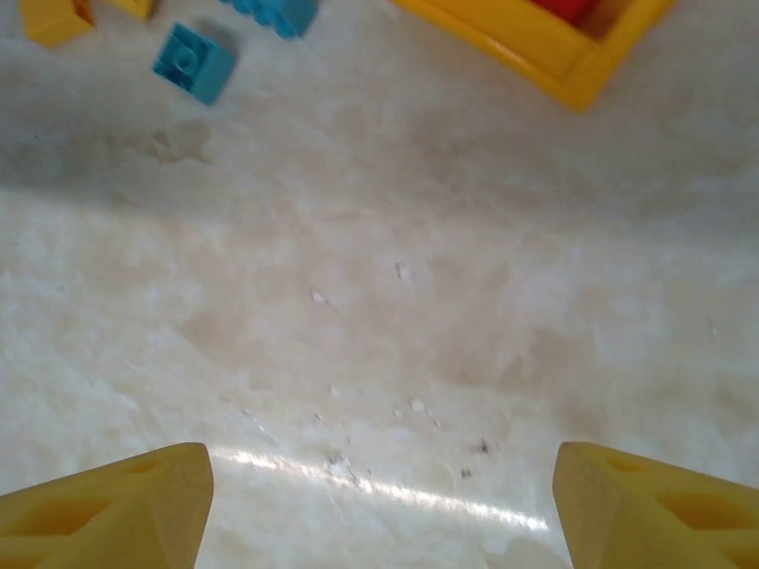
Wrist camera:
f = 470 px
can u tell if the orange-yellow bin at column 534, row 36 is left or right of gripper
Should be right.
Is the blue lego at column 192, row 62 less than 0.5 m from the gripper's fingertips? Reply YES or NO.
YES
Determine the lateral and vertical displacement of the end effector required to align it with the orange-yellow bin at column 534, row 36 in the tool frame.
Move 6.8 cm right and 8.4 cm up.
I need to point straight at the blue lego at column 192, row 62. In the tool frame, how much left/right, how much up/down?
You'd move 10.6 cm left and 7.5 cm up.
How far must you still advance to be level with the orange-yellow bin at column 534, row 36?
About 16.2 cm.
